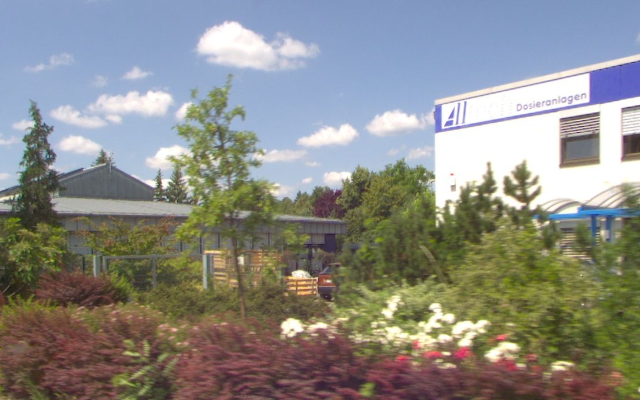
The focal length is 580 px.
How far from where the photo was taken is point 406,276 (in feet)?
27.5

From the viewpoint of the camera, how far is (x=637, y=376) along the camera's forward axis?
5.50m

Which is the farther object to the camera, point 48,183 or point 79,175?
point 79,175

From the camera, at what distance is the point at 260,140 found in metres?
7.82

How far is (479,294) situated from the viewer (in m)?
6.28

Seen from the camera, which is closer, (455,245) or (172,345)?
(172,345)

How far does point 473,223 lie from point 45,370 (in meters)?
5.54

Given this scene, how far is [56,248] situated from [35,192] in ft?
14.4

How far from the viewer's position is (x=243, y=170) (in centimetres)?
848

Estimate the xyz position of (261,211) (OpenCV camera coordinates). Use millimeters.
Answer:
(-787, 161, 7774)

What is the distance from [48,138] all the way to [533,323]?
19494 mm

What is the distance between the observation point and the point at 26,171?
66.4 feet

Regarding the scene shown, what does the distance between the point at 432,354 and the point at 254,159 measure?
4626mm

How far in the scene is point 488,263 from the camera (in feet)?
22.1

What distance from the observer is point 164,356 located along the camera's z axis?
5.50 m

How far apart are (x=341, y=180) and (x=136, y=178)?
16284mm

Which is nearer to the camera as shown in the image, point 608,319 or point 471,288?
point 608,319

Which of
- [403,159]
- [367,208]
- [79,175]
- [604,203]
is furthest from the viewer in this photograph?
[403,159]

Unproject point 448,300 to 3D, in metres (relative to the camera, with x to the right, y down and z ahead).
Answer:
(1.42, 1.06, 6.37)

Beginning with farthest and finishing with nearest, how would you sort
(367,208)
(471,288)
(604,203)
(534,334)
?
(367,208), (604,203), (471,288), (534,334)

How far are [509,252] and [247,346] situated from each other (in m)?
2.89

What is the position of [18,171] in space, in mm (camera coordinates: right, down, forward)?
(-10685, -956, 20649)

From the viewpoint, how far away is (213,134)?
26.4ft
